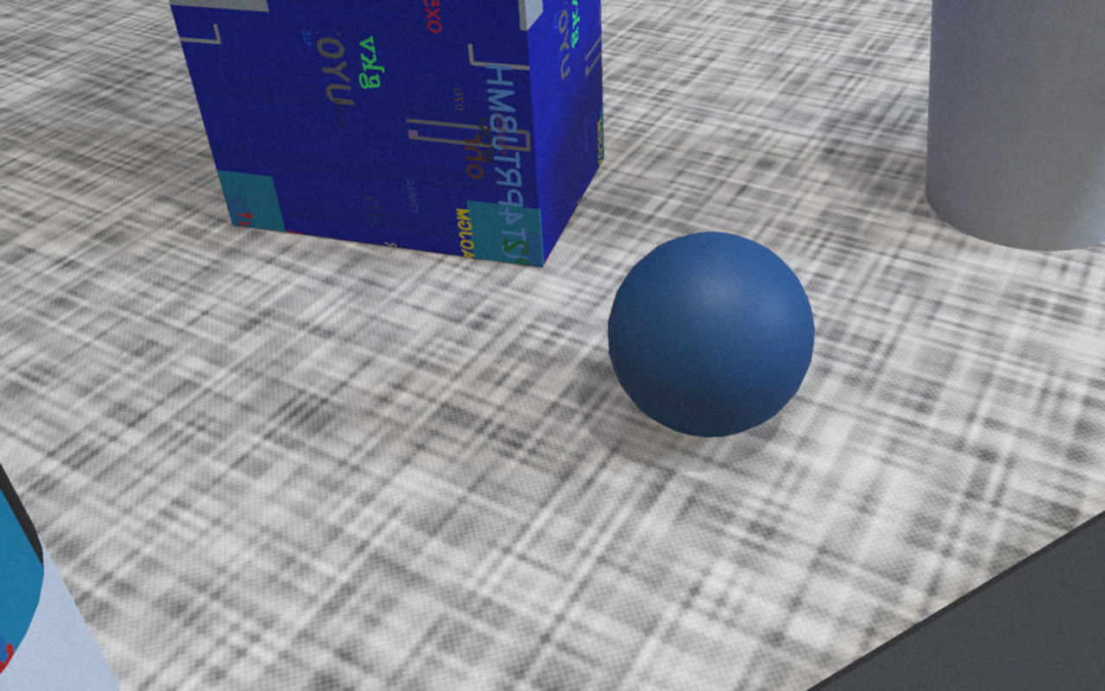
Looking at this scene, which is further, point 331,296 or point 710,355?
point 331,296

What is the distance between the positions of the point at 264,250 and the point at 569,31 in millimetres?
104

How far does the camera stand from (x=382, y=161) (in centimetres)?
27.1

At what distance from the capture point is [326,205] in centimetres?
28.6

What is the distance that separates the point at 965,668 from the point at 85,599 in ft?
0.517

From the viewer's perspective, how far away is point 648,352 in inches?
7.88

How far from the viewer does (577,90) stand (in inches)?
11.10

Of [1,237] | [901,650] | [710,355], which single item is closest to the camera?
[901,650]

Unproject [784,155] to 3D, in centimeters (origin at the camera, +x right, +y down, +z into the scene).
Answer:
(7.2, -5.9, 31.9)

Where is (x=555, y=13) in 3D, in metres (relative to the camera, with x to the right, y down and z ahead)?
(0.001, -0.082, 0.253)

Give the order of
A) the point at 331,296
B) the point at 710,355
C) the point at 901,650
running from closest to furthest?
1. the point at 901,650
2. the point at 710,355
3. the point at 331,296

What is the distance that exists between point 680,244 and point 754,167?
11.7 cm

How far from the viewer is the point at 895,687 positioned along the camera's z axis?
160mm

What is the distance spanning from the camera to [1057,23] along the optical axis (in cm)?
22.9

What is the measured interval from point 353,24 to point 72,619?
0.152 meters

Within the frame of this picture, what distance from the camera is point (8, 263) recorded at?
0.292 metres

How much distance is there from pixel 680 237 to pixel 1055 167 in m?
0.108

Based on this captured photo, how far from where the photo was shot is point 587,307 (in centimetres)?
26.2

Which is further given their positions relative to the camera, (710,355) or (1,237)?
(1,237)

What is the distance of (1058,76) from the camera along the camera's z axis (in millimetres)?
237

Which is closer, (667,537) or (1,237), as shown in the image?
(667,537)

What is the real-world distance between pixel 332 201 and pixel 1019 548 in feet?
0.625

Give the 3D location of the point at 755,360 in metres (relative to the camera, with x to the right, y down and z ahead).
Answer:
(0.039, 0.003, 0.196)
